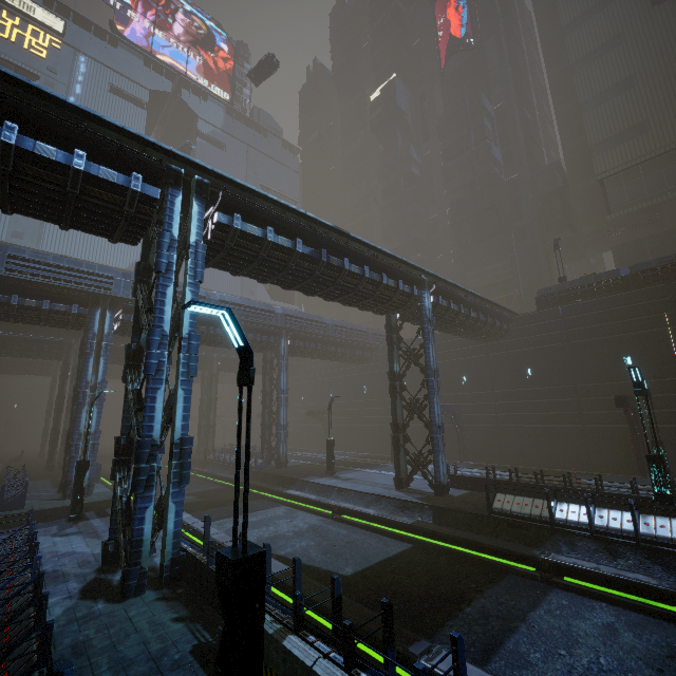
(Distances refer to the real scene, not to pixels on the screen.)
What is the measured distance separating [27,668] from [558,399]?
2915 centimetres

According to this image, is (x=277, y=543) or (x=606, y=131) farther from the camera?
(x=606, y=131)

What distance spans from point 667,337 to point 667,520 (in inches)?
623

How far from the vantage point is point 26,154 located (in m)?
8.48

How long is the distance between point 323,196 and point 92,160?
71.4m

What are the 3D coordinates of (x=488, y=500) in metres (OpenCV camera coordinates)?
(6.24, 6.73, 14.02)

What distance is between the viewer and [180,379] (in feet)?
31.8

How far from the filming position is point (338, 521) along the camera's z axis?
1731 centimetres

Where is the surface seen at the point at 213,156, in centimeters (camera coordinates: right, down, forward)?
(-2139, -3122, 5825)

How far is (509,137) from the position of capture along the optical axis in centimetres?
4669

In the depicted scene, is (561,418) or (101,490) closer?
(101,490)

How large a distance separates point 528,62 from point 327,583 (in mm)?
84810

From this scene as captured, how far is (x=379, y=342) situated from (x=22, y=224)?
1723 inches

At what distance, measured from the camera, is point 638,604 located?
896 cm

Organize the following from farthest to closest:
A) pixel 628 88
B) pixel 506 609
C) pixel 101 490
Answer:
pixel 628 88 → pixel 101 490 → pixel 506 609

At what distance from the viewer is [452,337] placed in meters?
32.2

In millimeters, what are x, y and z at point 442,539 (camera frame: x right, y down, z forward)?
(4143, 8013, 13461)

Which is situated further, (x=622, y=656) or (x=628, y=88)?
(x=628, y=88)

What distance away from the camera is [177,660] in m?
6.00

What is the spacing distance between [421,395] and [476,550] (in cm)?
2224

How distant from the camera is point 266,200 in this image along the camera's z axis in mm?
12641

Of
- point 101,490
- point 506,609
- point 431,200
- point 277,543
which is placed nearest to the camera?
point 506,609

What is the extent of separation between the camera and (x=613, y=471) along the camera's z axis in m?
22.5
